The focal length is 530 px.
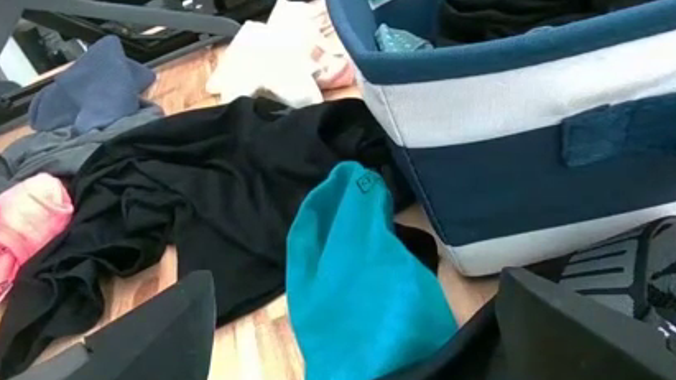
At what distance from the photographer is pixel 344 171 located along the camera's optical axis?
0.28 meters

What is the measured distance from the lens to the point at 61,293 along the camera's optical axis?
1.082 ft

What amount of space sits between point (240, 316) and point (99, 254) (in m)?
0.12

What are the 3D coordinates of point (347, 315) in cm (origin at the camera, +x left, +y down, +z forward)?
(-0.4, 5.3, 22.5)

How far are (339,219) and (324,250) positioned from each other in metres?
0.02

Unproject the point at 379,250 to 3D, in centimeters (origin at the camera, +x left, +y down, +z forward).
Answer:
(-1.8, 2.7, 23.5)

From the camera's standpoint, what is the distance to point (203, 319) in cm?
9.4

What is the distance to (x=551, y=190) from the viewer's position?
0.713 ft

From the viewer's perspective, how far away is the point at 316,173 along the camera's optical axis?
306mm

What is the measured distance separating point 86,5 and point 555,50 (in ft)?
1.99

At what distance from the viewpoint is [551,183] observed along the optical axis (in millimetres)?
214

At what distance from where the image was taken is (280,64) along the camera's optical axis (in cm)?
47.1

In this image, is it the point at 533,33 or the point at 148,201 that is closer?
the point at 533,33

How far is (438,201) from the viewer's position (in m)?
0.22

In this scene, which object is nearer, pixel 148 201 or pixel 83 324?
pixel 83 324

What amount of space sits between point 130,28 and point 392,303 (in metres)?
0.58

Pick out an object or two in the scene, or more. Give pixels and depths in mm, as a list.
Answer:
- teal cloth (352, 296): 227 mm

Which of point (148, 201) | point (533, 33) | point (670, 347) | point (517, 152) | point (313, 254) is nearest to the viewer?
point (670, 347)
